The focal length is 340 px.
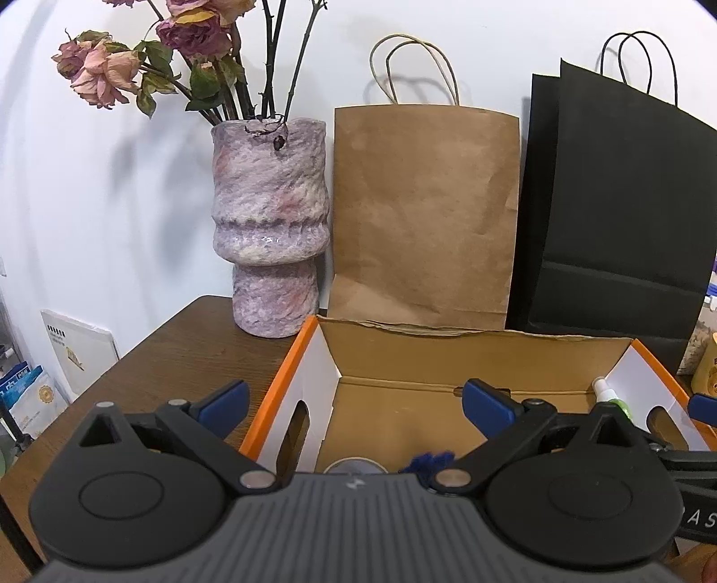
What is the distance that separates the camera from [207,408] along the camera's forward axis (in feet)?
0.325

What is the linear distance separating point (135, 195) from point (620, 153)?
2.255ft

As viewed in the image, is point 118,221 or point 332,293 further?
point 118,221

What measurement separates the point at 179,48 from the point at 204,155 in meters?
0.246

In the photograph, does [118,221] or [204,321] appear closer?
[204,321]

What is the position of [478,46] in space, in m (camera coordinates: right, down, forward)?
(0.145, -0.300, 0.294)

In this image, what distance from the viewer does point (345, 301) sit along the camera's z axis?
0.390 metres

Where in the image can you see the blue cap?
(428, 462)

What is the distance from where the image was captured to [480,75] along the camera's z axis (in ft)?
1.015

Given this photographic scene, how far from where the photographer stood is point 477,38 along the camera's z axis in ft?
0.947

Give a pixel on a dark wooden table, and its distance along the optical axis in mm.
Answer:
(179, 354), 337 mm

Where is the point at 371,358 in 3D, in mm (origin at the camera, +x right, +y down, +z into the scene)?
(13, 53, 297)

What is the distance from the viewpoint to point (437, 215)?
328 millimetres

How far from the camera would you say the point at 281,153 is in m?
0.287

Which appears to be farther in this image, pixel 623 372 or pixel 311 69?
pixel 311 69

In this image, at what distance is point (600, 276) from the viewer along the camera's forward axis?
0.269m

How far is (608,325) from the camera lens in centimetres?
28.2

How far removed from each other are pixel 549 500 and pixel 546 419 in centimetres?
3.9

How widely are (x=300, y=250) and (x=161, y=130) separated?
346mm

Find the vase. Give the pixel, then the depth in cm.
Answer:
[269, 224], 31.1 cm
